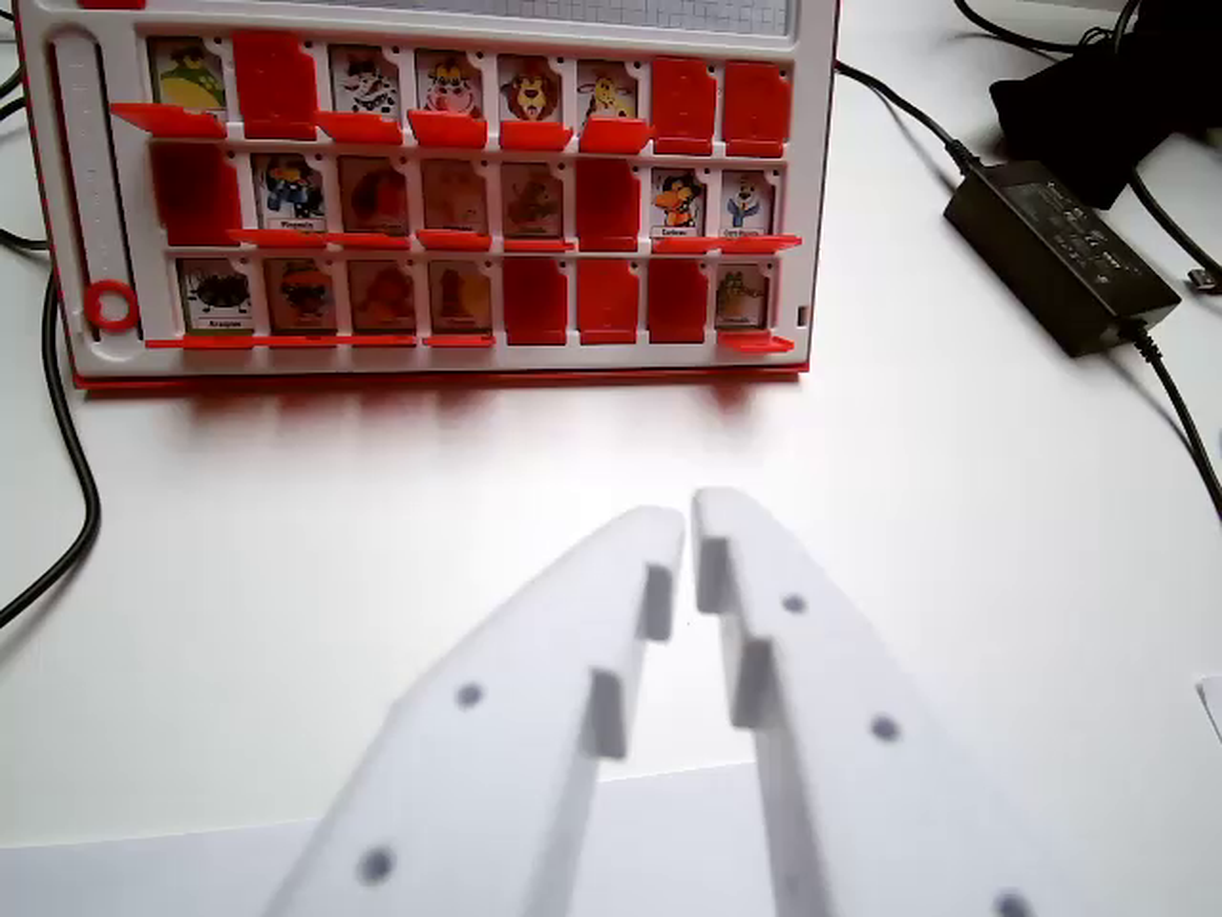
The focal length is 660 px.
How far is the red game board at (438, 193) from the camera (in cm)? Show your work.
Actual size ~ 30.4 cm
Edges: (44, 193), (820, 193)
Size in the image = 820 - 44 = 776 px
Depth = focal length * actual size / size in the image = 660 * 30.4 / 776 = 25.9 cm
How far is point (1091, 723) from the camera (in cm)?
24.2
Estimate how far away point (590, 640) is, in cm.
7.2
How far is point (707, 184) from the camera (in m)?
0.287
